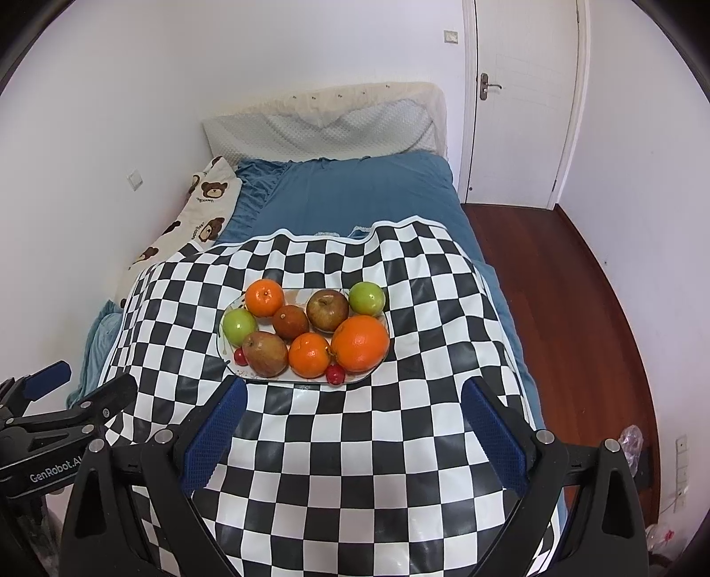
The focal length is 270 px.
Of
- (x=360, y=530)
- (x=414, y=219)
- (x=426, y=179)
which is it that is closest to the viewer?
(x=360, y=530)

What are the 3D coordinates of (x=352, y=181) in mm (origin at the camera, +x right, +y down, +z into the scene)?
(-4, -626, 1338)

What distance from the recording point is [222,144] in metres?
1.498

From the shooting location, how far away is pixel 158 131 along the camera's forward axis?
1029mm

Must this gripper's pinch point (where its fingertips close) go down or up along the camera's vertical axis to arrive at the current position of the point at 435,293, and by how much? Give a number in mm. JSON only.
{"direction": "up", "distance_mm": 50}

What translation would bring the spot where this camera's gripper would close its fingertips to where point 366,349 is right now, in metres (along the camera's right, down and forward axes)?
(0.016, 0.026, 0.228)

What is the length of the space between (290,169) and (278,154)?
18.2cm

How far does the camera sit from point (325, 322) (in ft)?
1.293

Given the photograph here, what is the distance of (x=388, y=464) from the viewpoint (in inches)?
10.95

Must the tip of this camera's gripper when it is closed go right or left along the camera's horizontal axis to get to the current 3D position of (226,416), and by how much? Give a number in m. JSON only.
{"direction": "left", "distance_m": 0.050}

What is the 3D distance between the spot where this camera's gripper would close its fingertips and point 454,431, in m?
0.234

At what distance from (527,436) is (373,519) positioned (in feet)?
0.852

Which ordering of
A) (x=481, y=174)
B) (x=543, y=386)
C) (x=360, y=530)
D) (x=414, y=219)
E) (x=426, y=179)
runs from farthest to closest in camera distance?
(x=481, y=174) → (x=426, y=179) → (x=543, y=386) → (x=414, y=219) → (x=360, y=530)

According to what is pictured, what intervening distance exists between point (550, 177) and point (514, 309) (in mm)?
1251

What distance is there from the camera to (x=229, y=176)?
140.8 cm

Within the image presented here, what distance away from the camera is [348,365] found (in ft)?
1.184

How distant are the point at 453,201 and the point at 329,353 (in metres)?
1.071

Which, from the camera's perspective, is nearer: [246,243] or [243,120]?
[246,243]

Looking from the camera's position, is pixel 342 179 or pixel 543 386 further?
pixel 342 179

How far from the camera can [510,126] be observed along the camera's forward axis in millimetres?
1334

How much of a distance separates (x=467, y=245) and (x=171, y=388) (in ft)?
3.317

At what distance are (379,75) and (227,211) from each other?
3.934 ft

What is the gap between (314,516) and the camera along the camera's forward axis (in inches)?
9.45

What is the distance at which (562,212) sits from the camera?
166.6 cm

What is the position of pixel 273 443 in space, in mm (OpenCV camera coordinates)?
(-106, 189, 319)

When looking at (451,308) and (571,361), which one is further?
(571,361)

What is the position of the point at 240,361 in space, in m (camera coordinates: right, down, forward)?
(-0.172, 0.091, 0.388)
